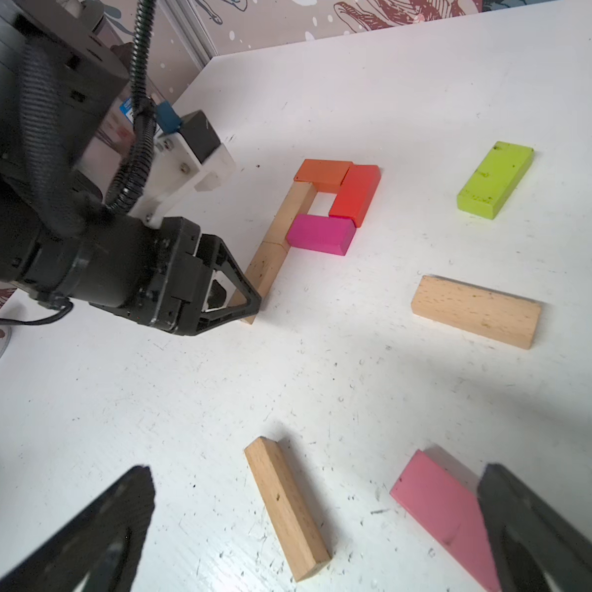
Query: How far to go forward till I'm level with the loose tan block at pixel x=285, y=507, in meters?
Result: Still 0.059 m.
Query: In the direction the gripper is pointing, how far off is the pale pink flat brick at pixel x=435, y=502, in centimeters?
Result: It's 5.0 cm.
